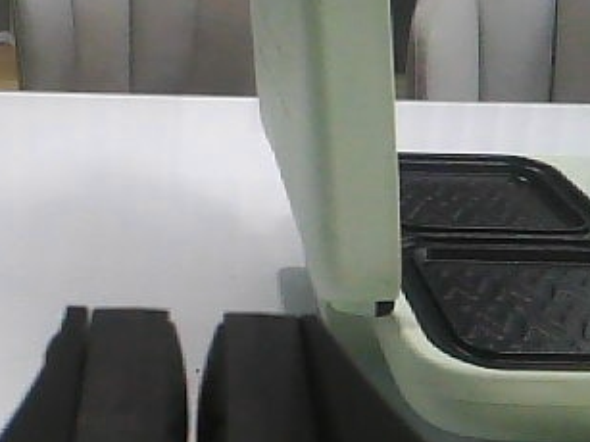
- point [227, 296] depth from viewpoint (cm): 54.5
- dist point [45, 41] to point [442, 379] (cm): 134.2
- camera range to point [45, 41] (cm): 158.4
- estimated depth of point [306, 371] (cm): 10.6
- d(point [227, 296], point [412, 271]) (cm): 12.5
